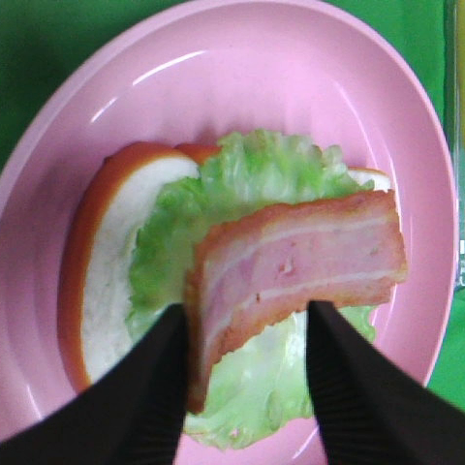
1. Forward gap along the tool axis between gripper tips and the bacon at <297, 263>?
The bacon at <297, 263>: 54 millimetres.
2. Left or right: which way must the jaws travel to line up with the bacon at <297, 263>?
Right!
